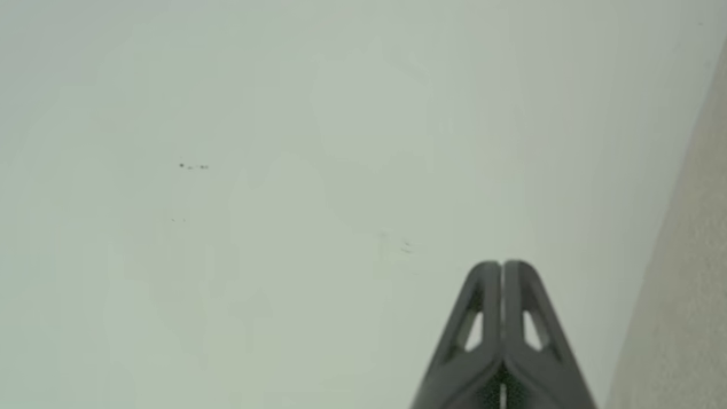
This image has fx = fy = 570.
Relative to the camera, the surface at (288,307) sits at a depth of 83.4 centimetres.
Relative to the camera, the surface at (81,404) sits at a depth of 107.0 centimetres.
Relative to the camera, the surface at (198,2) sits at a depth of 62.2 centimetres.
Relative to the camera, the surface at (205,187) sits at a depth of 75.0 centimetres.
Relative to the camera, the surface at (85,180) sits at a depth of 78.7 centimetres.
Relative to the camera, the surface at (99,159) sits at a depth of 76.4 centimetres.
